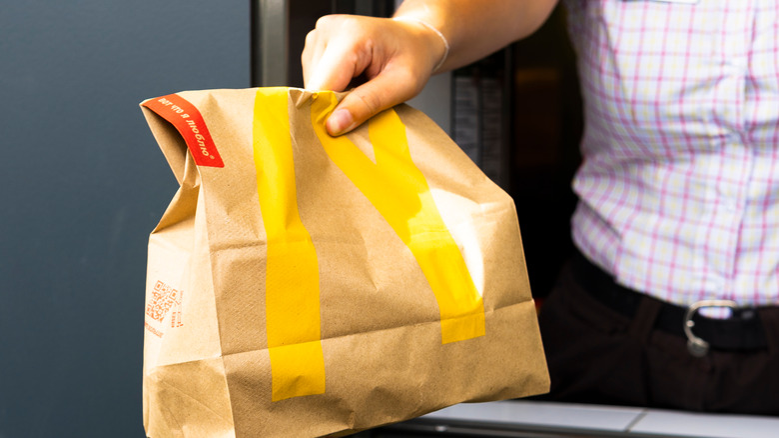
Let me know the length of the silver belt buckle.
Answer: About 49 mm, I think.
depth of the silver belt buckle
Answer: About 931 mm from the camera.
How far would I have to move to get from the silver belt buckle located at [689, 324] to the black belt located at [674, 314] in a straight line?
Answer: Approximately 19 mm.
